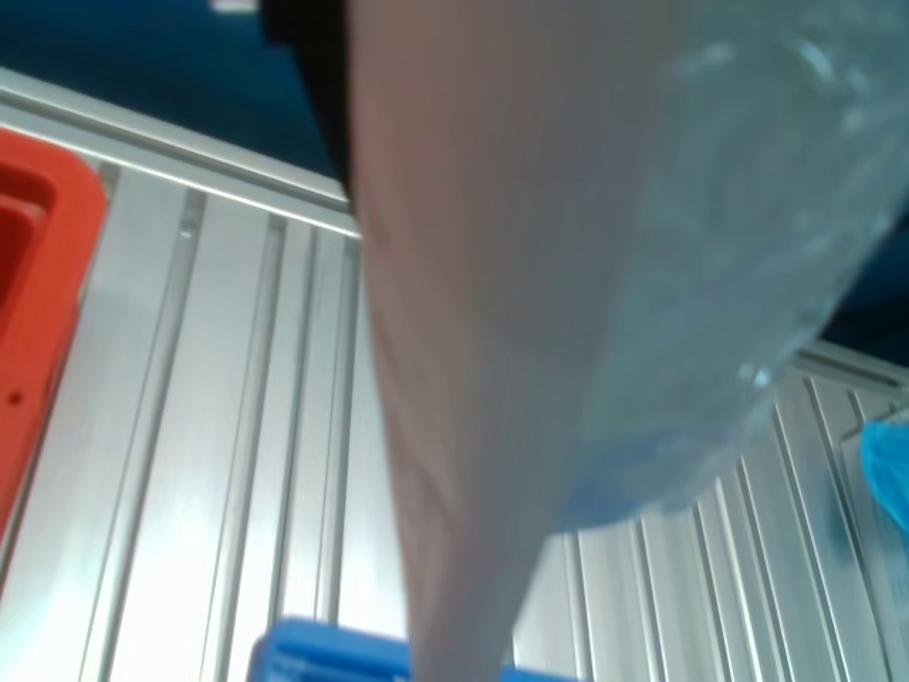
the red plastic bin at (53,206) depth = 295 mm
